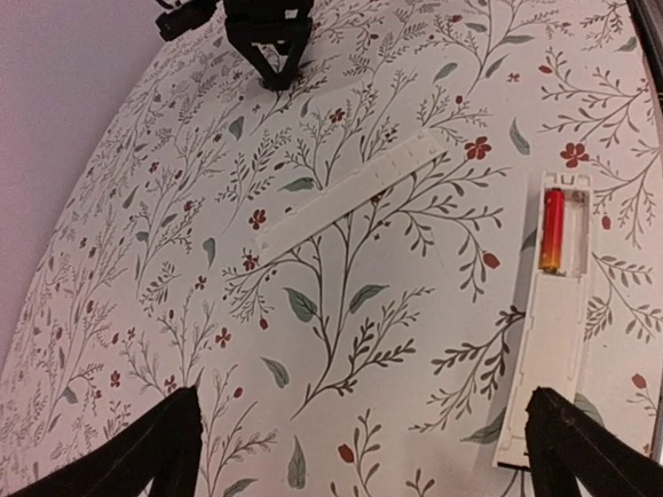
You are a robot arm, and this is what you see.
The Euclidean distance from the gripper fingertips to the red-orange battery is 126 mm.
